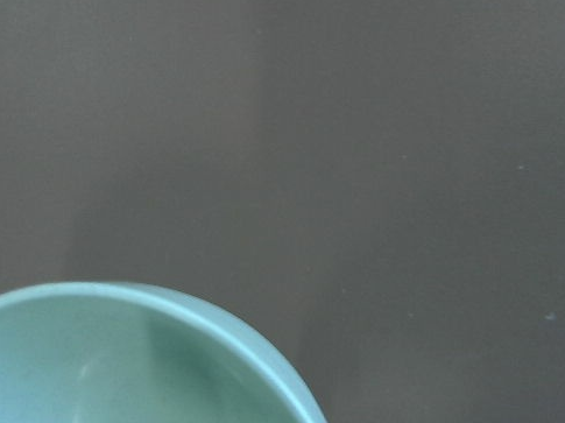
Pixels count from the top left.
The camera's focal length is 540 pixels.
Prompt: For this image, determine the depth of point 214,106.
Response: 254 millimetres

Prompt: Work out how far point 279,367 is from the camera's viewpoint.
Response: 205 millimetres

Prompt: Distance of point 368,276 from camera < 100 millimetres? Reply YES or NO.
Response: NO

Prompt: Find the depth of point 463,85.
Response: 213 millimetres

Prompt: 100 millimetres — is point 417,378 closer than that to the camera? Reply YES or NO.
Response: NO

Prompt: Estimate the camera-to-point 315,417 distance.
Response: 191 millimetres

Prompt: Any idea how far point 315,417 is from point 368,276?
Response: 59 millimetres

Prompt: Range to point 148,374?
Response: 203 millimetres

